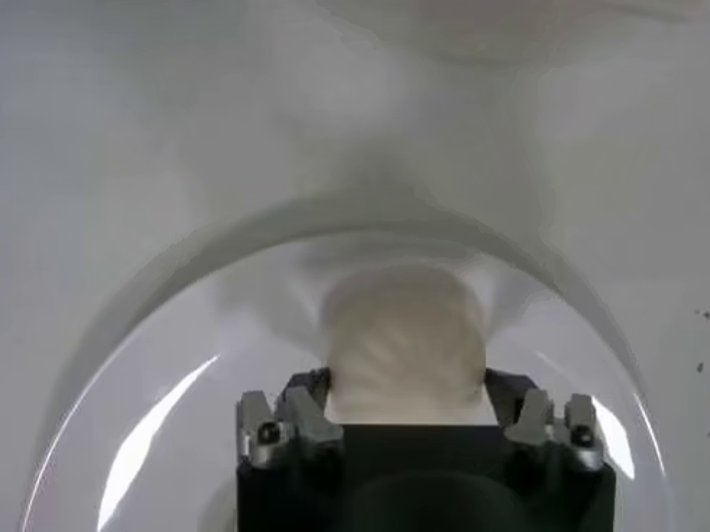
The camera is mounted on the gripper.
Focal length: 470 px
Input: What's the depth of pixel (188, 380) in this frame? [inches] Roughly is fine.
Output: 9in
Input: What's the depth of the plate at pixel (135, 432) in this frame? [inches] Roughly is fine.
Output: 9in
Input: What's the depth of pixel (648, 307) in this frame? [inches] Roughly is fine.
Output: 10in
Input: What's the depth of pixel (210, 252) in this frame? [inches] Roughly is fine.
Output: 10in
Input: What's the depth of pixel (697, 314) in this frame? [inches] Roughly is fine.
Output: 10in
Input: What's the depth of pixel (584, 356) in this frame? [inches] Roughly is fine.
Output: 10in
